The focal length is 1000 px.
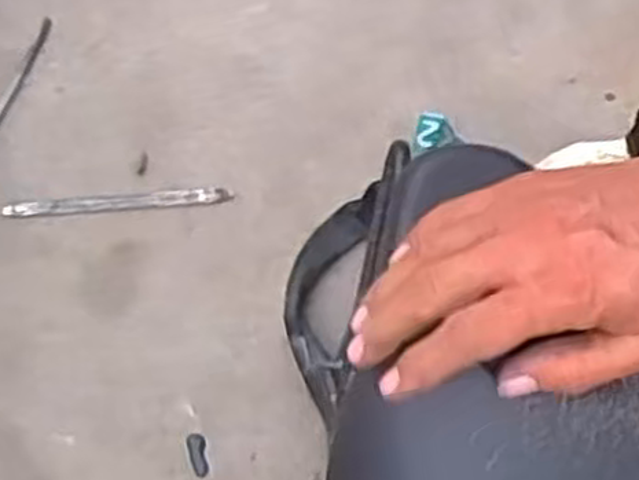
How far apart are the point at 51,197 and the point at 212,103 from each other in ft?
0.77

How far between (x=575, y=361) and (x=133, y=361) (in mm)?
891

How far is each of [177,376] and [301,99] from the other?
39.1 centimetres

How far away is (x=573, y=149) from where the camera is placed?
4.114ft

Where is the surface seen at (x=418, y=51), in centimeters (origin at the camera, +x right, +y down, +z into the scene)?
(13.3, -25.2, 134.0)

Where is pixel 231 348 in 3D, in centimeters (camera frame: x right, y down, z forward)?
(-10.7, 13.2, 121.5)

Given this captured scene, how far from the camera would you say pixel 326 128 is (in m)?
1.30

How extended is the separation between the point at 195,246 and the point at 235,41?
28.5 cm

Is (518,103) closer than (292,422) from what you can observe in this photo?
No

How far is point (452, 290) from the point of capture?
39.8 centimetres

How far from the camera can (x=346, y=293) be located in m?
1.21

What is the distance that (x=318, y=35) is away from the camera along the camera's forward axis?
133.9cm

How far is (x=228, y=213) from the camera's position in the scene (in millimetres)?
1261

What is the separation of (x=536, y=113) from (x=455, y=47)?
0.14 m

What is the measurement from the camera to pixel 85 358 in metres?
1.21

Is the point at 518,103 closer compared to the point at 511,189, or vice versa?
the point at 511,189

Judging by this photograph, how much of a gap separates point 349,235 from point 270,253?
102 mm

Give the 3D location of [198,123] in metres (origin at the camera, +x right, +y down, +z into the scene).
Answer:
(-0.155, -0.150, 1.285)

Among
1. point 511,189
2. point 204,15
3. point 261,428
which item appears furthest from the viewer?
point 204,15

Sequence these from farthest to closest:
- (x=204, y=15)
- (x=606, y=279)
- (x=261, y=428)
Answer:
(x=204, y=15)
(x=261, y=428)
(x=606, y=279)

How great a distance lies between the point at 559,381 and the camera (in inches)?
15.38

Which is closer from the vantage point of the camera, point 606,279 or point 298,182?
point 606,279

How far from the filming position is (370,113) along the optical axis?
1314mm
